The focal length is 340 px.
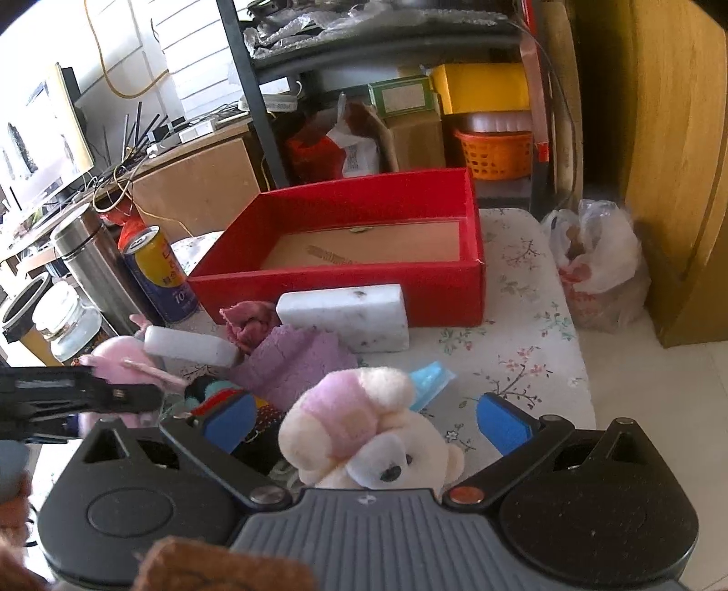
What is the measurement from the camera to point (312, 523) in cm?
4.9

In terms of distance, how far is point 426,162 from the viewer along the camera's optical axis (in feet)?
2.391

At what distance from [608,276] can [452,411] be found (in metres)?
0.336

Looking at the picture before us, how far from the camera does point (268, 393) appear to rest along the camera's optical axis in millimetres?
236

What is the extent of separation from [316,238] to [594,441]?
0.408 meters

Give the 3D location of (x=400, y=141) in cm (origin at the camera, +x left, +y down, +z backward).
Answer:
(-7.5, -38.8, -68.1)

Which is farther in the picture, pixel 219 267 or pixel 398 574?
pixel 219 267

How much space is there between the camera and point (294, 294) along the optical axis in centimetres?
26.5

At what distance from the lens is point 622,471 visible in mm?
52

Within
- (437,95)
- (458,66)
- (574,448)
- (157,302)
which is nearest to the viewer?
(574,448)

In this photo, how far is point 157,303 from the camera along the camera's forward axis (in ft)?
1.143

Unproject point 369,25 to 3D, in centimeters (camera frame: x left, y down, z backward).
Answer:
(-0.5, -50.0, -42.3)

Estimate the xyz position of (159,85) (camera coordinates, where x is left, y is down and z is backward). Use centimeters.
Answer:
(72.8, -81.3, -81.8)

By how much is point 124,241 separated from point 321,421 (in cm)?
100.9

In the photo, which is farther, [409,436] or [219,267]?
[219,267]

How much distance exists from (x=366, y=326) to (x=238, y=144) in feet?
1.957

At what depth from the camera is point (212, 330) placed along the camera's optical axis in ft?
1.152

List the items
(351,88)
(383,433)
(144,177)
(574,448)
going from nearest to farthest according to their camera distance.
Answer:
1. (574,448)
2. (383,433)
3. (144,177)
4. (351,88)

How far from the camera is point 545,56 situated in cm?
39.5

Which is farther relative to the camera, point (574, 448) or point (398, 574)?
point (574, 448)

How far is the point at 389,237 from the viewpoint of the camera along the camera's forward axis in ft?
1.307

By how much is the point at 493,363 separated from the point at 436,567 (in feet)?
0.761

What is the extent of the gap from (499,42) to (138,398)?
27.10 inches
